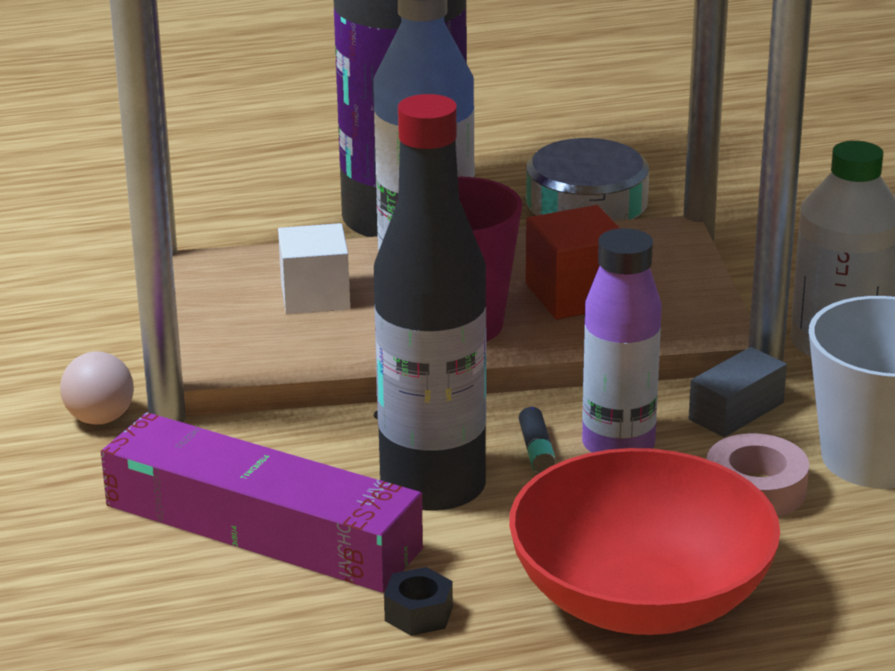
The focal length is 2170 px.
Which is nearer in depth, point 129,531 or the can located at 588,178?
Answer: Point 129,531
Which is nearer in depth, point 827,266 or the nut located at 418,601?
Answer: The nut located at 418,601
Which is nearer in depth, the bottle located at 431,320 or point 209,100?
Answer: The bottle located at 431,320
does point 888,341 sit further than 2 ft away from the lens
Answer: Yep
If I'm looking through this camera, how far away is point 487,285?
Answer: 4.3 ft
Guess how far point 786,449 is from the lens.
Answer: 4.0 ft
